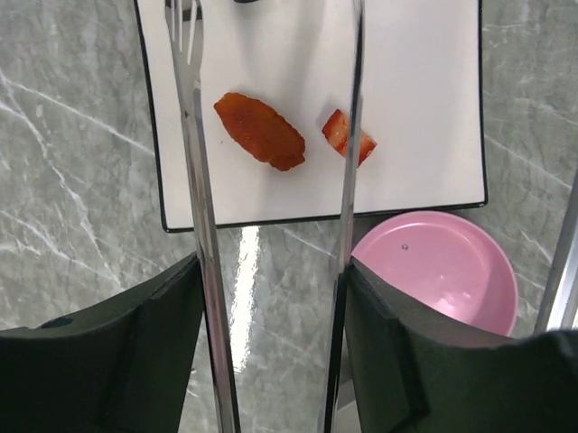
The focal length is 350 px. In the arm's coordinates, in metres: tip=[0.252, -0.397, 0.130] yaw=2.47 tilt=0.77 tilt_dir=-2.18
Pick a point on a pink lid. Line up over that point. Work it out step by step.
Pink lid: at (442, 275)
Spot straight below the gripper: (290, 225)
Gap right in the image ≈ 0.109 m
Gap up in the image ≈ -0.033 m
Image right, in the arm's axes = (cos(yaw), sin(yaw)) = (cos(2.47), sin(2.47)) = (-0.783, 0.622)
Image up, in the arm's axes = (-sin(yaw), cos(yaw)) = (-0.622, -0.783)
Move = gap right * image right + gap up * image up = 0.109 * (-0.783, 0.622) + (-0.033) * (-0.622, -0.783) = (-0.065, 0.094) m
Goal = tip + move = (0.252, -0.397) + (-0.065, 0.094) = (0.187, -0.303) m
Distance to move = sqrt((-0.065)^2 + 0.094^2) = 0.114 m
Lined up before the move (within 0.02 m)? 0.114 >= 0.02, so no
